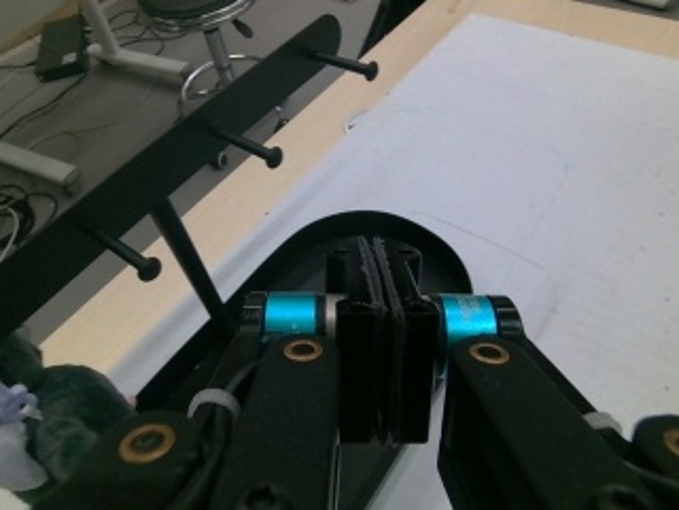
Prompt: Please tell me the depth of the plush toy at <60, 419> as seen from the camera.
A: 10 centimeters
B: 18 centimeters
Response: B

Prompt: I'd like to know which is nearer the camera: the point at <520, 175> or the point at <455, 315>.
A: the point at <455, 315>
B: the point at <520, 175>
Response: A

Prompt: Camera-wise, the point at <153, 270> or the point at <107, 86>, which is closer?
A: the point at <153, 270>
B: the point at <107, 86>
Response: A

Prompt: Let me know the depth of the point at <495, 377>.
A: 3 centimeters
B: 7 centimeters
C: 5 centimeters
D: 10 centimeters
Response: B

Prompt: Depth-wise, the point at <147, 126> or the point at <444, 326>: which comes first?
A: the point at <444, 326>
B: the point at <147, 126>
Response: A

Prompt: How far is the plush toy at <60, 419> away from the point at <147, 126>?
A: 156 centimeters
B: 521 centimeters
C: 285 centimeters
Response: A

